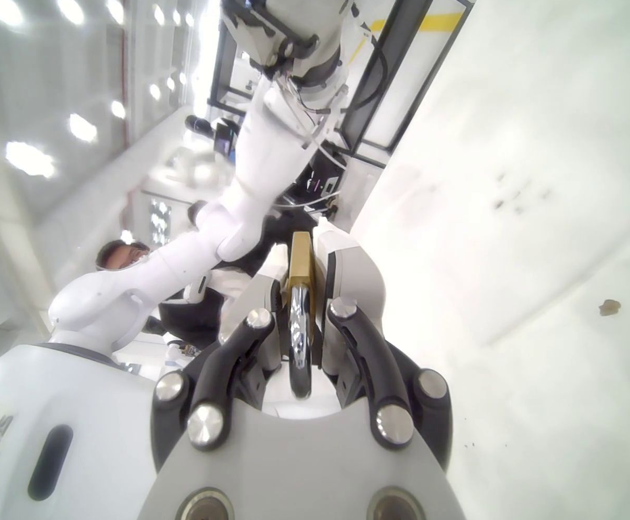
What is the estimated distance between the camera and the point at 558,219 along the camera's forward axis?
215mm

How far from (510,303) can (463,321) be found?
5.8 cm

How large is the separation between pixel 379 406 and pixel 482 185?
0.324m

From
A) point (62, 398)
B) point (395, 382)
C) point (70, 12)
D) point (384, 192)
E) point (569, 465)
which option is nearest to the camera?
point (395, 382)

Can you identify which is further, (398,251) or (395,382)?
(398,251)

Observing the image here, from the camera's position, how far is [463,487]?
24.4cm

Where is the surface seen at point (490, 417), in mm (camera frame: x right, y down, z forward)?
(171, 154, 239)

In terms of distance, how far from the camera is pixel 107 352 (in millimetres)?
396

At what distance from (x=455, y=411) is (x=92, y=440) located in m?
0.396

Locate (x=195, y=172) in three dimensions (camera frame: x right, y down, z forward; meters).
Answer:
(-2.090, -1.534, 4.295)

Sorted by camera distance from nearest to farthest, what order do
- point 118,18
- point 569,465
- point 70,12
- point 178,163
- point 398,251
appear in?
point 569,465, point 398,251, point 70,12, point 118,18, point 178,163

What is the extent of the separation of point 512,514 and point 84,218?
16.846 feet

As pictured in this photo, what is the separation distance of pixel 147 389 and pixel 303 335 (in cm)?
35.5

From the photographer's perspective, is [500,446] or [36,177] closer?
[500,446]

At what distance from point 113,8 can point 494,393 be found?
520.8 centimetres

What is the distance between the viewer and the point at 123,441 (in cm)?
26.4

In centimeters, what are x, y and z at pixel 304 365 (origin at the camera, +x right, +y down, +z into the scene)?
(-0.4, 3.7, 8.7)

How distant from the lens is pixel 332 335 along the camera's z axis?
8.6 cm

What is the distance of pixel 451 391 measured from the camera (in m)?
0.285

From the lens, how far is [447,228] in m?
0.334

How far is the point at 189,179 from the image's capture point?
435.1 cm

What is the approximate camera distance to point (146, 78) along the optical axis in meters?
3.884

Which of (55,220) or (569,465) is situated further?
(55,220)
